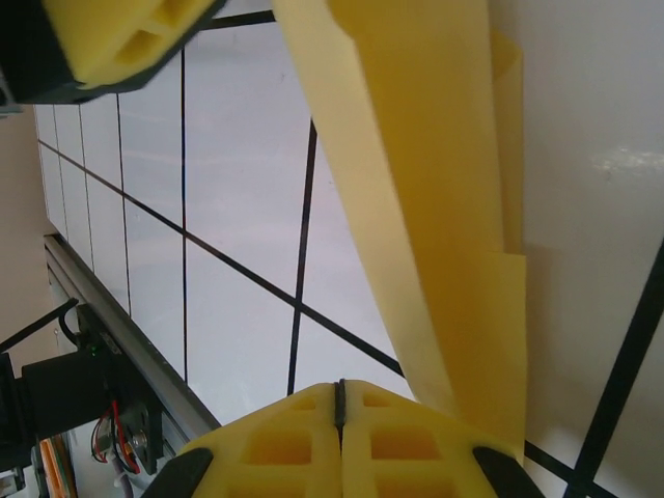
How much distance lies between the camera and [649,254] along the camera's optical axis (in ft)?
0.245

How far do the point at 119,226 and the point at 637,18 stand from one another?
0.319 m

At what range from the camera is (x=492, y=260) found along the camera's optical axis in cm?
8.3

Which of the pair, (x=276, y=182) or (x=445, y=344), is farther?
(x=276, y=182)

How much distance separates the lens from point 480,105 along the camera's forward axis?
0.258ft

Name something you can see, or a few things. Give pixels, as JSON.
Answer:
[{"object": "folded strip", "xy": [415, 206]}]

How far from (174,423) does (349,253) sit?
0.225 meters

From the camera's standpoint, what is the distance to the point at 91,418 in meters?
0.346

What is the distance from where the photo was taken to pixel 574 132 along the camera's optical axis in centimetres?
8.1

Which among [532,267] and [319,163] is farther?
[319,163]

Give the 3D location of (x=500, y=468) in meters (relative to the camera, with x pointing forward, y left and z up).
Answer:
(0.057, -0.024, -0.030)

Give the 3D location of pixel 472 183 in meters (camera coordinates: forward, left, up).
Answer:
(0.080, -0.028, 0.014)

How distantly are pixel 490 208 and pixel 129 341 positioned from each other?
1.093 ft

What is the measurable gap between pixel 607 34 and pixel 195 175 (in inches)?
6.87

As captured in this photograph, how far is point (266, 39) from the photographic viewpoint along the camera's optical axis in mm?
147

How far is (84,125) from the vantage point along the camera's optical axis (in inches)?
13.28

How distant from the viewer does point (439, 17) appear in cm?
7.3

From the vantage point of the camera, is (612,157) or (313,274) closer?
(612,157)
